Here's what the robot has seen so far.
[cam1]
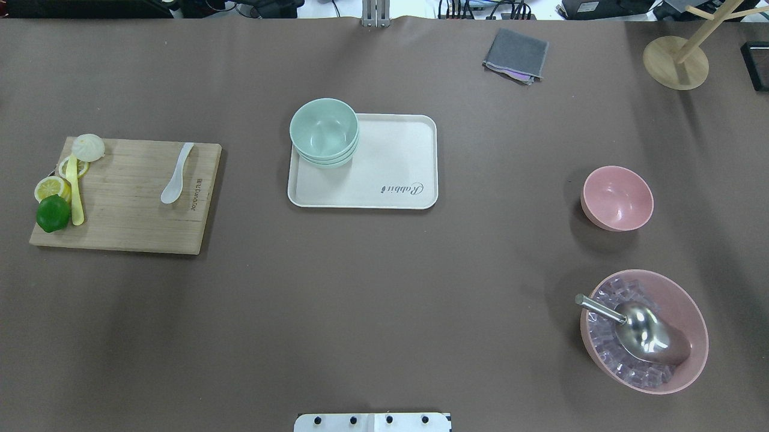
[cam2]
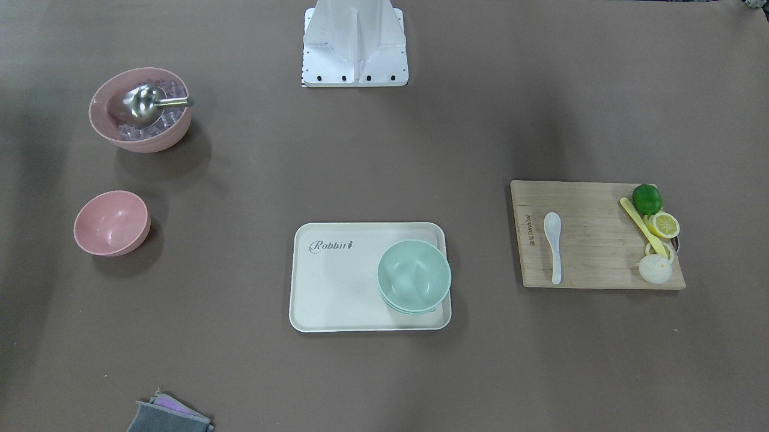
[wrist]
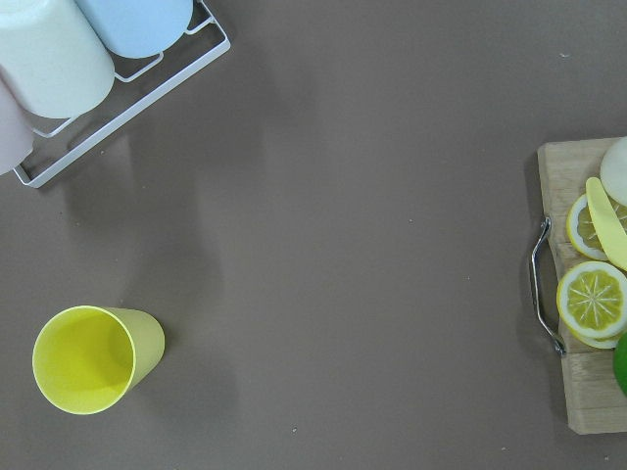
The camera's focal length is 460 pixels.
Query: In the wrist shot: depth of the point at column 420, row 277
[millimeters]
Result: Its depth is about 393 mm.
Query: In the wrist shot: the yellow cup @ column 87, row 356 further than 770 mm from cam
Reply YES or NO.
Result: NO.
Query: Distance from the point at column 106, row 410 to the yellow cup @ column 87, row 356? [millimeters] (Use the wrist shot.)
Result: Around 60 mm.
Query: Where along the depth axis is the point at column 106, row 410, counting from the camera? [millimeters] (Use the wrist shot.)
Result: It's 400 mm away.
